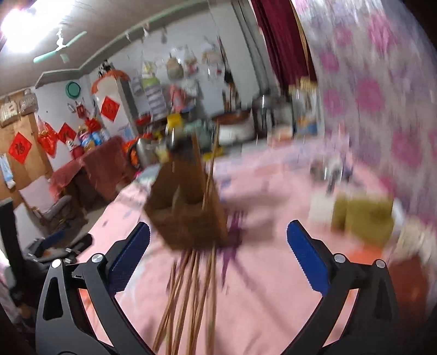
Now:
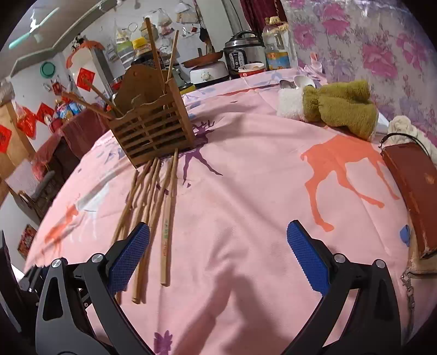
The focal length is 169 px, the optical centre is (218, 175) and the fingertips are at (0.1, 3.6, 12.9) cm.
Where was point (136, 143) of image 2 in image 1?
[174, 234]
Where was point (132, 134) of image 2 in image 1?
[171, 227]
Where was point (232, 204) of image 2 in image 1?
[263, 314]
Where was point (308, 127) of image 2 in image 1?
[334, 236]
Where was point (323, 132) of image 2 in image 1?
[345, 244]
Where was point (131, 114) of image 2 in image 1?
[173, 217]
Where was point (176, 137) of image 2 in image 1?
[213, 236]
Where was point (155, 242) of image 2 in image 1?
[200, 334]
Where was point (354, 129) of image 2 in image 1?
[373, 240]
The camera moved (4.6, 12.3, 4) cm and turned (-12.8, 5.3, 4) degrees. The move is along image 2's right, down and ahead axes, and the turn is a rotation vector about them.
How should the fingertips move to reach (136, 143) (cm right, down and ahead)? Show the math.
Match in image 1: (174, 234)
Lens distortion: too large to triangulate
Depth: about 29.7 cm
Right of the camera: about -16.0 cm
Down from the camera: about -6.2 cm
From the fingertips = (right, down, depth) - fingertips = (-16.0, -6.2, 29.7) - (0.1, 3.6, 12.9) = (-16.1, -9.8, 16.8) cm
Between the fingers? no
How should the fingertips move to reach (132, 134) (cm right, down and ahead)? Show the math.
Match in image 1: (171, 227)
Lens distortion: too large to triangulate
Depth: about 28.5 cm
Right of the camera: about -16.4 cm
Down from the camera: about -7.8 cm
From the fingertips = (right, down, depth) - fingertips = (-16.4, -7.8, 28.5) - (0.1, 3.6, 12.9) = (-16.5, -11.4, 15.6) cm
Between the fingers? no
